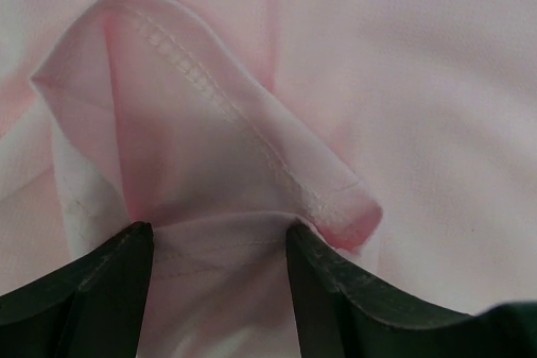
The cloth seen at (219, 83) — depth (inches)? -> 5.2 inches.
